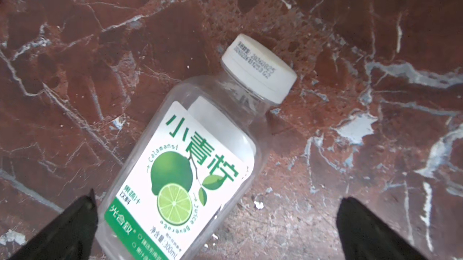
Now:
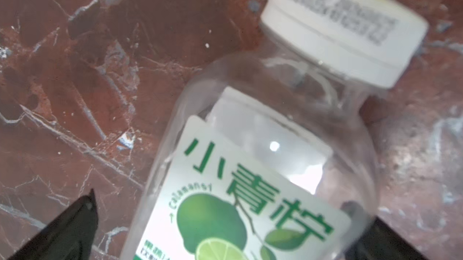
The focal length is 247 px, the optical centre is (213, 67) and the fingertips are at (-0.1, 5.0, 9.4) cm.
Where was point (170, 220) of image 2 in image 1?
[146, 170]
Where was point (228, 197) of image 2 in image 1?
[186, 153]
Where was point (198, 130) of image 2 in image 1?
[177, 110]
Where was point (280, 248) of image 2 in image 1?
[209, 188]
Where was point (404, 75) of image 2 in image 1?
[293, 105]
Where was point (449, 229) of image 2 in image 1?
[312, 212]
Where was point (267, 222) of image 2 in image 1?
[205, 170]
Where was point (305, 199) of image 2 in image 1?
[226, 155]
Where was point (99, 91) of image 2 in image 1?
[108, 83]
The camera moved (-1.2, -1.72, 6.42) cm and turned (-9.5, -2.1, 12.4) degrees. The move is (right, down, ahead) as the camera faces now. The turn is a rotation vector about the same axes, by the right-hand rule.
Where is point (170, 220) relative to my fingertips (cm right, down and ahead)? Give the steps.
Match in image 1: (146, 170)
Lens distortion: small
With the camera's turn undone = (146, 170) rotated by (9.5, 2.1, -12.4) degrees = (177, 134)
Shift in y = 134 − 220 = -86 px
Pixels from centre = 134 − 67 = 67 px
Depth = (focal length × move down − pixels from centre × move ahead) ÷ shift = (247 × (-1.72) − 67 × 6.42) ÷ (-86) = (-424.84 − 430.14) ÷ (-86) = -854.98 ÷ (-86) = 9.9 cm
Right of the camera ≈ -1.7 cm
Down from the camera ≈ 5.8 cm
Offset = (right, down, depth) − fingertips = (-1.7, 5.8, 9.9) − (-0.1, 5.0, 9.4) = (-1.6, 0.8, 0.5) cm
Is that point where the fingertips would close? yes
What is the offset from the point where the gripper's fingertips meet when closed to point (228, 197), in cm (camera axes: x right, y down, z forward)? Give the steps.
Match in image 1: (186, 153)
Lens distortion: small
With the camera's turn undone = (186, 153) rotated by (9.5, 2.1, -12.4) degrees = (210, 112)
Shift in y = 112 − 197 = -85 px
Pixels from centre = 112 − 67 = 45 px
Depth = (focal length × move down − pixels from centre × move ahead) ÷ shift = (247 × (-1.72) − 45 × 6.42) ÷ (-85) = (-424.84 − 288.9) ÷ (-85) = -713.74 ÷ (-85) = 8.4 cm
Right of the camera ≈ 0.5 cm
Down from the camera ≈ 4.1 cm
Offset = (right, down, depth) − fingertips = (0.5, 4.1, 8.4) − (-0.1, 5.0, 9.4) = (0.6, -0.9, -1.0) cm
Is that point where the fingertips would close? maybe
